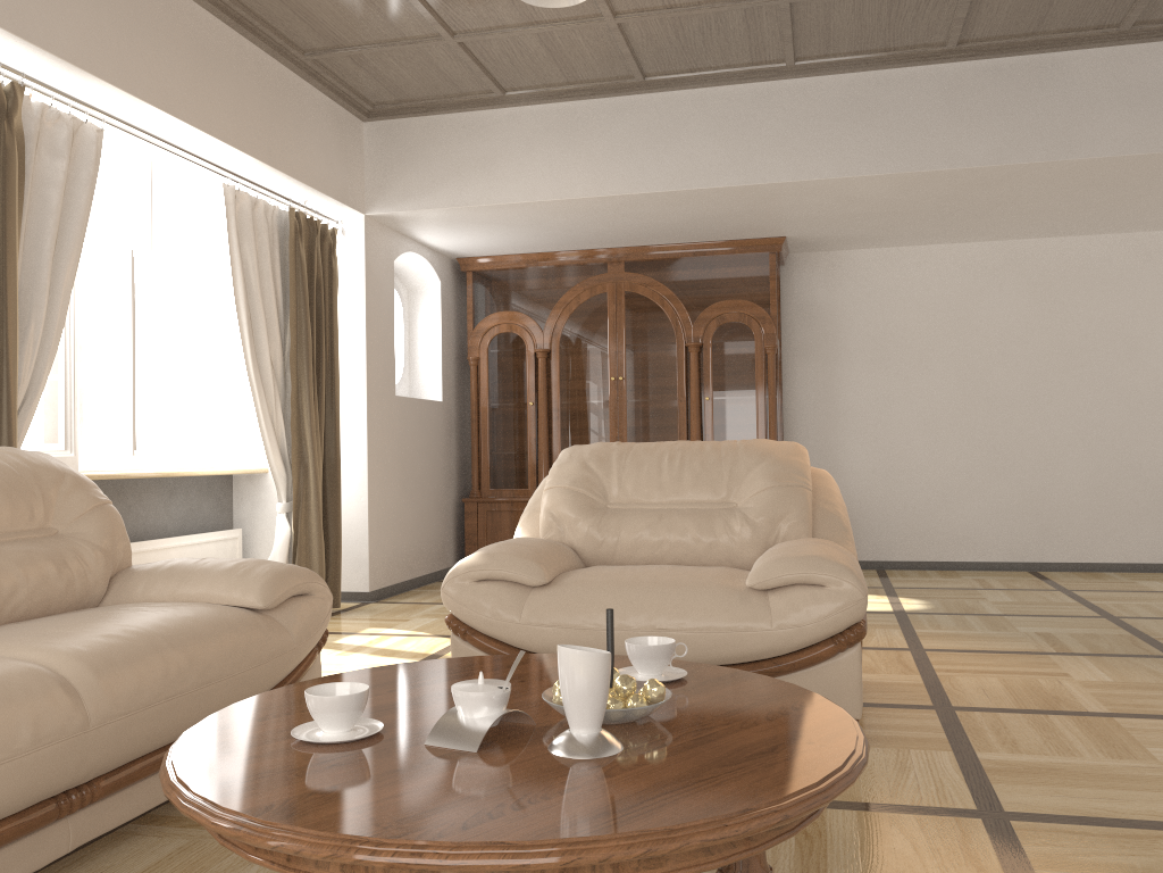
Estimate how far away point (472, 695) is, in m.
1.60
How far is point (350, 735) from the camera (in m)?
1.67
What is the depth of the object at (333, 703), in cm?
167.5
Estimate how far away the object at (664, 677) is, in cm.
205.8
